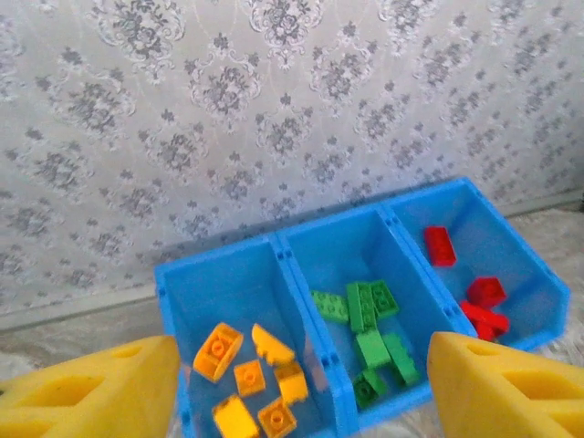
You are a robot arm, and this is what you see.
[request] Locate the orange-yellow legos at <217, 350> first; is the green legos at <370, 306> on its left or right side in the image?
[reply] Right
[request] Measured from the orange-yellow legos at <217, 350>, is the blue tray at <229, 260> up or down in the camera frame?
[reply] Up
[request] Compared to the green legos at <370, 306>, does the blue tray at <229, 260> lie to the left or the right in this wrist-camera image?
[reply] Left
